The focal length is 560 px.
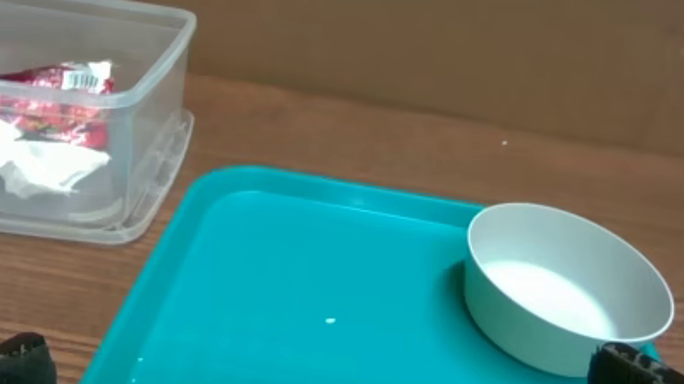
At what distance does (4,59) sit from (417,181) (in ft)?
1.18

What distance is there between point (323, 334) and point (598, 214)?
0.976ft

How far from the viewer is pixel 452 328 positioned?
0.34 m

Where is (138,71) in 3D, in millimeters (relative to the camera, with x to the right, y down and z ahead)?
(-167, -99, 449)

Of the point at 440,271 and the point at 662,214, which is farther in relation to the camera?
the point at 662,214

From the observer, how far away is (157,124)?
38.3 cm

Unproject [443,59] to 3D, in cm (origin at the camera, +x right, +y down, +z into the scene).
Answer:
(10.5, -13.9, 58.1)

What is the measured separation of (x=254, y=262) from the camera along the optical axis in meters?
0.36

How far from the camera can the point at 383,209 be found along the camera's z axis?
43.0 cm

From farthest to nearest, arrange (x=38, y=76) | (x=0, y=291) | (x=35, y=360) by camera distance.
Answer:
(x=38, y=76), (x=0, y=291), (x=35, y=360)

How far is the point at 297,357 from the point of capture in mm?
305

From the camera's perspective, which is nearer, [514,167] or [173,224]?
[173,224]

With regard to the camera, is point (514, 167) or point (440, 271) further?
point (514, 167)

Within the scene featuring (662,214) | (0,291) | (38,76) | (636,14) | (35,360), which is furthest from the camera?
(636,14)

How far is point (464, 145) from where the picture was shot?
1.837 feet

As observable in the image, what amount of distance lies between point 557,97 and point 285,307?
40.9cm

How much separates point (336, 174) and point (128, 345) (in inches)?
9.30

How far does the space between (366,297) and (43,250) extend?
20.1 centimetres

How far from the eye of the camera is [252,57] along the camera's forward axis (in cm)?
59.0

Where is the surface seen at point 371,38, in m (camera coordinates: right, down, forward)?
(0.030, -0.158, 0.572)

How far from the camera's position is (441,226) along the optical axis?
1.414ft

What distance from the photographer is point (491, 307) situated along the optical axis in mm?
322

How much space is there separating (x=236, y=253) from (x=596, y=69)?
42.9 cm
